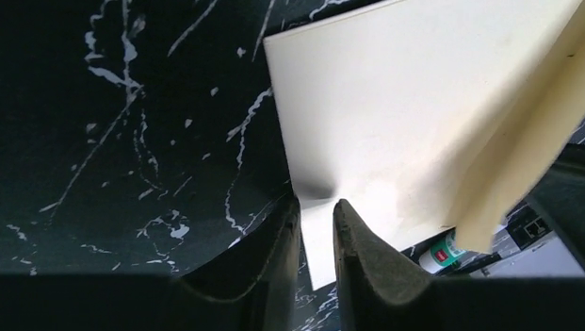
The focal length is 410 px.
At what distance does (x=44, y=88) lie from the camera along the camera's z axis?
0.073 meters

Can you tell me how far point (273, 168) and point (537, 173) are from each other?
12.1 cm

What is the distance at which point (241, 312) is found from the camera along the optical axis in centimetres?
5.2

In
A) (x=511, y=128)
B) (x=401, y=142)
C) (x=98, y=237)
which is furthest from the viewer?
(x=511, y=128)

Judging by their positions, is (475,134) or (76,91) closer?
(76,91)

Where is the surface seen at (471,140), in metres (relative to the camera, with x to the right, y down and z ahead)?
(0.073, -0.010, 0.161)

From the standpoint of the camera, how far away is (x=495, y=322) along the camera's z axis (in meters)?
0.030

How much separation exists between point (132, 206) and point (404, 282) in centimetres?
7.6

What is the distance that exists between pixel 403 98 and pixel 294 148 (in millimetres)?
35

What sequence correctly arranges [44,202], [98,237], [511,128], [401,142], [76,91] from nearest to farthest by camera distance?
[76,91] → [44,202] → [98,237] → [401,142] → [511,128]

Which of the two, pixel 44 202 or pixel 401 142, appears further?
pixel 401 142

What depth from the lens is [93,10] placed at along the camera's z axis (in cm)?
6.5

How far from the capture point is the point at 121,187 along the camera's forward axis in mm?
104

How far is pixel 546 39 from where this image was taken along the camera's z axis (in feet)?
0.392

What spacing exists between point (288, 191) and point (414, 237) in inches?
5.44

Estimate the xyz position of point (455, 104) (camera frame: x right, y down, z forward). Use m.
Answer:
(0.054, -0.020, 0.131)

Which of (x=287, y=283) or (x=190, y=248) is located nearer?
(x=287, y=283)

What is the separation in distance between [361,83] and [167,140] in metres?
0.050

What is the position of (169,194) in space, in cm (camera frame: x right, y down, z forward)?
(-3.4, 0.8, 11.5)

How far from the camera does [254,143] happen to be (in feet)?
0.363

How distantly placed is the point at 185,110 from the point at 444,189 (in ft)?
0.487

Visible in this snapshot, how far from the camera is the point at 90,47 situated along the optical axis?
0.069 meters

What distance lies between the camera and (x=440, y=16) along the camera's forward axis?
0.310 ft
